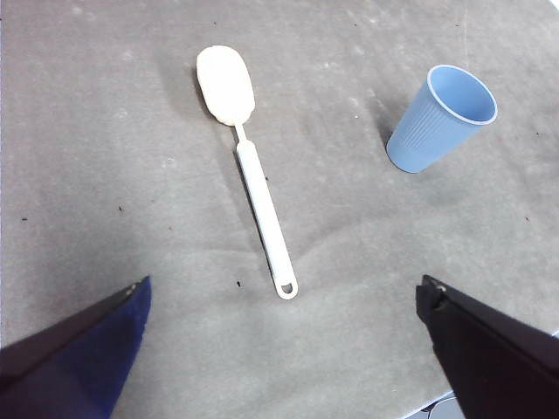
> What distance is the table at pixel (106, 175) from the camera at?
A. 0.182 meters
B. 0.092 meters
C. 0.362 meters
C
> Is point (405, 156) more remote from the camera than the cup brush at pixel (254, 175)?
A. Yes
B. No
A
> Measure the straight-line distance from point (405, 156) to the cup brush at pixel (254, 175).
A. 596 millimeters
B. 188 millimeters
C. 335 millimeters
B
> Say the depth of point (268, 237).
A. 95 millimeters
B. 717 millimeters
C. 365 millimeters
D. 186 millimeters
C
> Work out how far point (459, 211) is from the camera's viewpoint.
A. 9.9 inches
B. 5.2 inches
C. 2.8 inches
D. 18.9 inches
D
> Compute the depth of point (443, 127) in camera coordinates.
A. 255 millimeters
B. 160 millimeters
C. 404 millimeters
C
